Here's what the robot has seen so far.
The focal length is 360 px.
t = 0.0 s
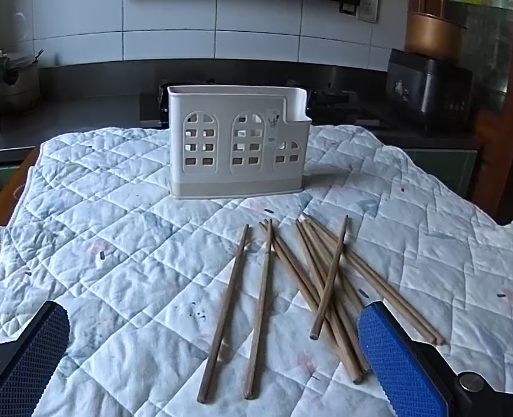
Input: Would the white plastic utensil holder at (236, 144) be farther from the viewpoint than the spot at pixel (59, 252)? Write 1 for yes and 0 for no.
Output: 1
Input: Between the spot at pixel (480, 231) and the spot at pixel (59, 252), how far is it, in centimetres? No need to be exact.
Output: 57 centimeters
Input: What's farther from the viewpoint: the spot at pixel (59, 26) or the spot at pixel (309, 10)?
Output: The spot at pixel (309, 10)
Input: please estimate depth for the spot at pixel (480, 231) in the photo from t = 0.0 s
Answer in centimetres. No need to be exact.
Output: 47 centimeters
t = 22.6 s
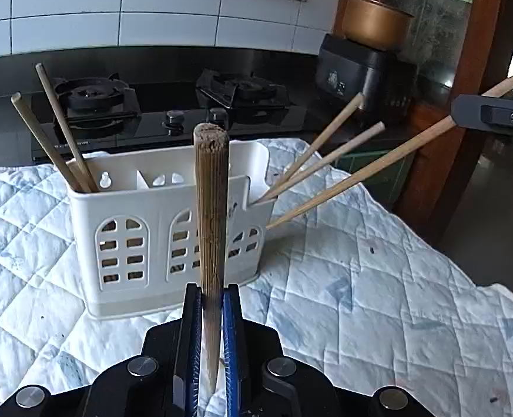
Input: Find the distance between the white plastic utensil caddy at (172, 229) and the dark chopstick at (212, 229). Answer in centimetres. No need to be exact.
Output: 20 centimeters
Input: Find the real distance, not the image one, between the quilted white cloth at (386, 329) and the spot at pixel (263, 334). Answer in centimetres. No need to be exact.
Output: 33 centimeters
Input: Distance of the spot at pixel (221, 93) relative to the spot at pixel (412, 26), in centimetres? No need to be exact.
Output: 77 centimeters
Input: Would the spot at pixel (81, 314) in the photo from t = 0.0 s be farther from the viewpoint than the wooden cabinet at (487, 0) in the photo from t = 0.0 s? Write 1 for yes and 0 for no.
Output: 0
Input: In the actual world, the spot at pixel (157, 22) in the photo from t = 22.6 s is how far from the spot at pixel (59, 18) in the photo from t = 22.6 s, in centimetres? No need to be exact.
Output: 30 centimeters
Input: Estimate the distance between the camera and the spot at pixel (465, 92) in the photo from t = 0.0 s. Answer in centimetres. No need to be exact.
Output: 104 centimeters
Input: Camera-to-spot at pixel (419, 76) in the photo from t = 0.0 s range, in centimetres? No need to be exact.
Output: 105 centimeters
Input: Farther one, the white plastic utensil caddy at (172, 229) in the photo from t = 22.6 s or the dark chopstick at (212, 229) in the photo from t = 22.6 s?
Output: The white plastic utensil caddy
